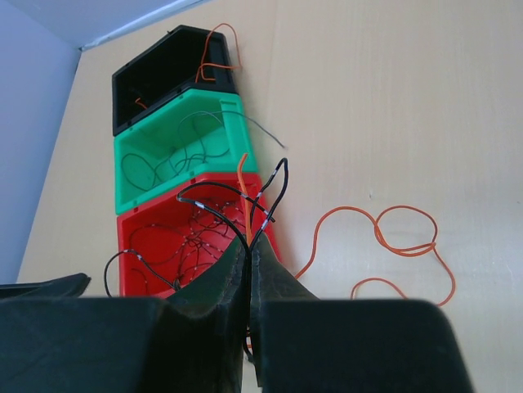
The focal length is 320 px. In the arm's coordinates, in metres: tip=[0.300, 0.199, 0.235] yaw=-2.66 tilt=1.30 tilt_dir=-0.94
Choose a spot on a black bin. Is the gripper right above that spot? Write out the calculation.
Black bin: at (162, 73)
Going straight down, the gripper lands at: (358, 287)
Error right in the image ≈ -0.246 m
Error up in the image ≈ 0.334 m
Image right, in the arm's axes = (cos(yaw), sin(yaw)) = (cos(-2.66), sin(-2.66)) = (-0.886, -0.463)
Image up, in the arm's axes = (-sin(yaw), cos(yaw)) = (0.463, -0.886)
Move = error right × image right + error up × image up = -0.246 × (-0.886, -0.463) + 0.334 × (0.463, -0.886) = (0.373, -0.182) m
Goal = tip + move = (0.300, 0.199) + (0.373, -0.182) = (0.673, 0.017) m
Length of the move = √(0.373² + (-0.182)²) = 0.415 m
Lined up (within 0.02 m)? 0.415 ≥ 0.02, so no
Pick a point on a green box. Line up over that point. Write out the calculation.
Green box: at (182, 142)
Going straight down, the gripper lands at: (358, 287)
Error right in the image ≈ -0.221 m
Error up in the image ≈ 0.218 m
Image right, in the arm's axes = (cos(yaw), sin(yaw)) = (cos(-2.66), sin(-2.66)) = (-0.886, -0.463)
Image up, in the arm's axes = (-sin(yaw), cos(yaw)) = (0.463, -0.886)
Move = error right × image right + error up × image up = -0.221 × (-0.886, -0.463) + 0.218 × (0.463, -0.886) = (0.297, -0.091) m
Goal = tip + move = (0.300, 0.199) + (0.297, -0.091) = (0.597, 0.108) m
Length of the move = √(0.297² + (-0.091)²) = 0.311 m
Already lined up (within 0.02 m)? 0.311 ≥ 0.02, so no
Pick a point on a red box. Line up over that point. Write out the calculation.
Red box: at (181, 239)
Going straight down, the gripper lands at: (358, 287)
Error right in the image ≈ -0.224 m
Error up in the image ≈ 0.077 m
Image right, in the arm's axes = (cos(yaw), sin(yaw)) = (cos(-2.66), sin(-2.66)) = (-0.886, -0.463)
Image up, in the arm's axes = (-sin(yaw), cos(yaw)) = (0.463, -0.886)
Move = error right × image right + error up × image up = -0.224 × (-0.886, -0.463) + 0.077 × (0.463, -0.886) = (0.234, 0.035) m
Goal = tip + move = (0.300, 0.199) + (0.234, 0.035) = (0.534, 0.234) m
Length of the move = √(0.234² + 0.035²) = 0.237 m
Already lined up (within 0.02 m)? 0.237 ≥ 0.02, so no
